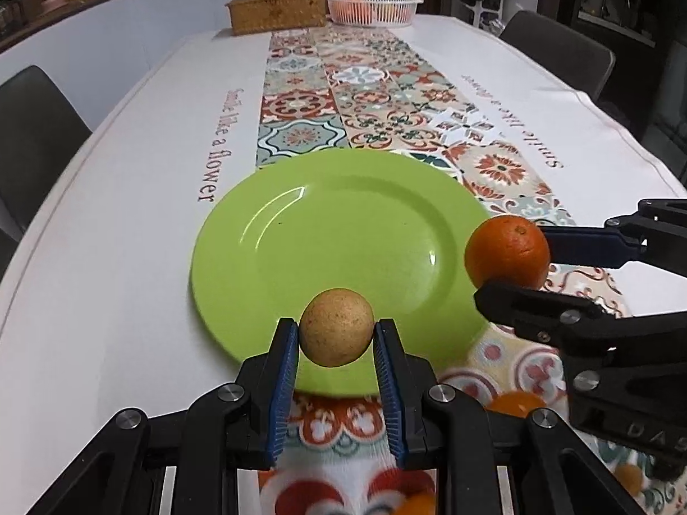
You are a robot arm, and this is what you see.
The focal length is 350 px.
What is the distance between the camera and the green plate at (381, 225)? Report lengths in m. 0.264 metres
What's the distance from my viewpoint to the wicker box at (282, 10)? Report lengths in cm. 74.1 centimetres
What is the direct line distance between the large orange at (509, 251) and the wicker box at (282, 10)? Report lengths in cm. 88.3 centimetres
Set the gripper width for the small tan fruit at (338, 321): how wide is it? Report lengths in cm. 2.6 centimetres
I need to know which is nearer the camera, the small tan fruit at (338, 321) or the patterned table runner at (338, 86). The small tan fruit
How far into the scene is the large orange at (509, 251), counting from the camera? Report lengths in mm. 128 millimetres
